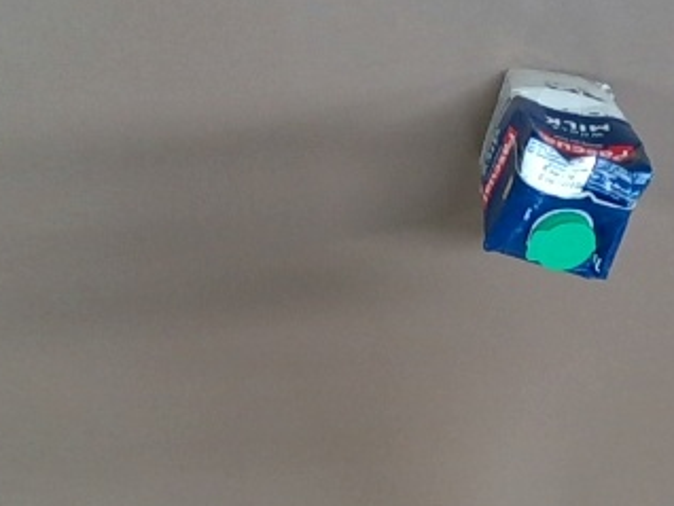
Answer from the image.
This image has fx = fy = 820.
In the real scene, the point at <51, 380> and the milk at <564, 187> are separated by 47.0 cm, point to point.
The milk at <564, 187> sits 38.5 cm from the camera.
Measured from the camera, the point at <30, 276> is 65.6 cm away.
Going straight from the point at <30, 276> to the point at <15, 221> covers 4.4 cm.
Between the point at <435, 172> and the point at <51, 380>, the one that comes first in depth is the point at <435, 172>.
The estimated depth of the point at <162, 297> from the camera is 64.9 cm.
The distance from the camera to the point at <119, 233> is 63.7 cm.
